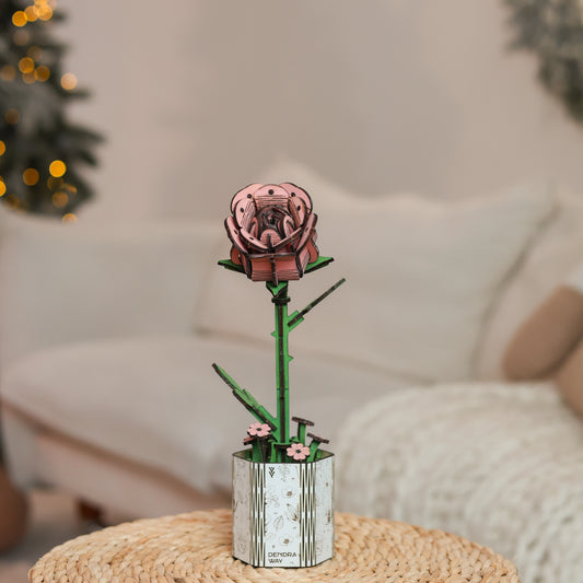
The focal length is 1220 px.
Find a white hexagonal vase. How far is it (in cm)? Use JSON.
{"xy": [282, 511], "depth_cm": 94.0}
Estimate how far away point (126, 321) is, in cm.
246.9
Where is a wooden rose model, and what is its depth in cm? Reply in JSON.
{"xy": [275, 452], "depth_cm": 96.0}
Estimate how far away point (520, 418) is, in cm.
144.0
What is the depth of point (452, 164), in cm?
283.1
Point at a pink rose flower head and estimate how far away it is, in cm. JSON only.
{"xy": [272, 231], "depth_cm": 94.2}
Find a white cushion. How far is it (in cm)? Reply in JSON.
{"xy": [392, 278], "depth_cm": 204.0}
